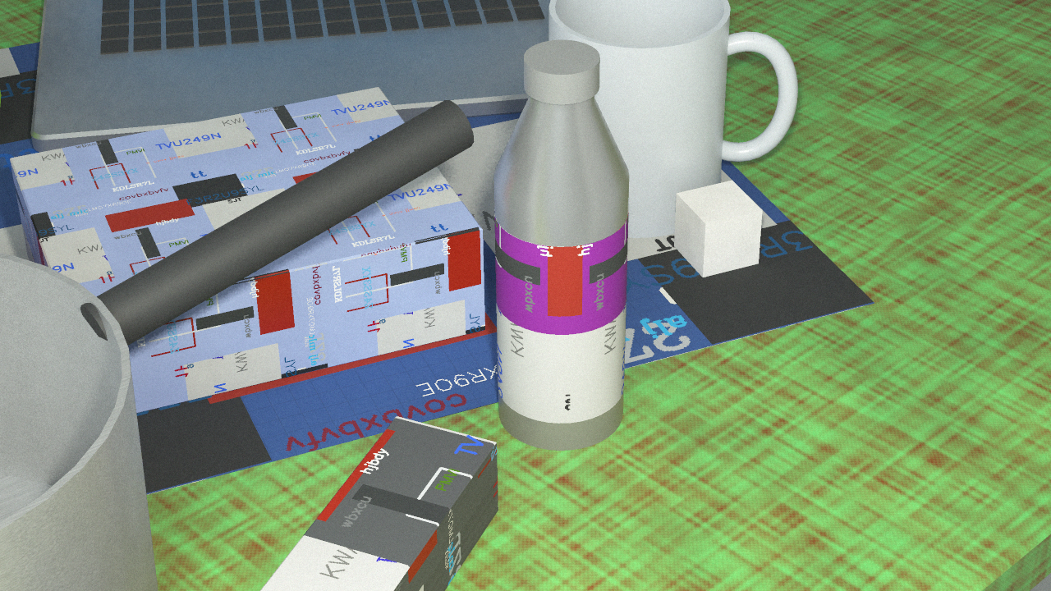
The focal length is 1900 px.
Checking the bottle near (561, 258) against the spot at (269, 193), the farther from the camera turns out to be the spot at (269, 193).
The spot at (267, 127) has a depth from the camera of 0.944 m.
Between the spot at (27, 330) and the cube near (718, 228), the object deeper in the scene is the cube near (718, 228).
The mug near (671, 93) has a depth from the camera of 0.919 m.
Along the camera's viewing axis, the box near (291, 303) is 0.846 m out.
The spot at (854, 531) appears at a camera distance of 0.778 m.
